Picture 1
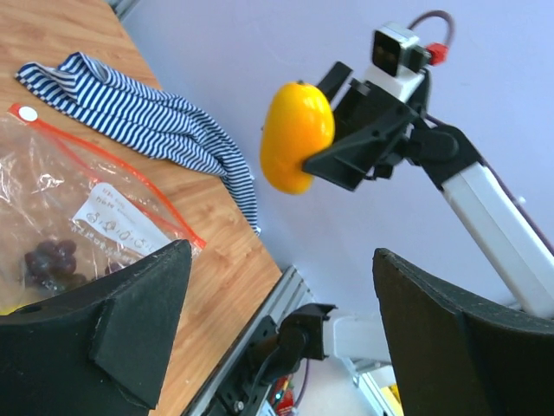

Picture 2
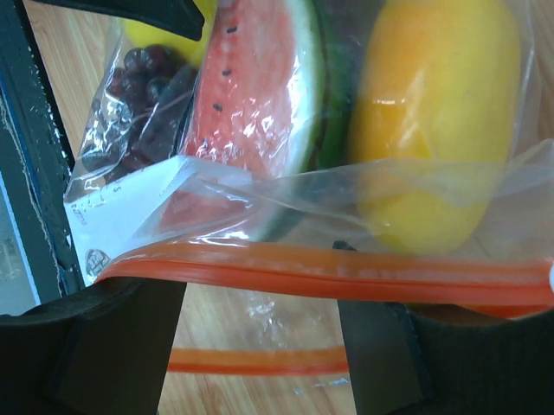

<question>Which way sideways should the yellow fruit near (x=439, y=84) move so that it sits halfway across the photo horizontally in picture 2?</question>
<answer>left</answer>
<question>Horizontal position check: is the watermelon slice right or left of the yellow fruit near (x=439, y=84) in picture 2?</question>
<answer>left</answer>
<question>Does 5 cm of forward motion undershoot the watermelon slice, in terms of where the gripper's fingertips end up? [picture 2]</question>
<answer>No.</answer>
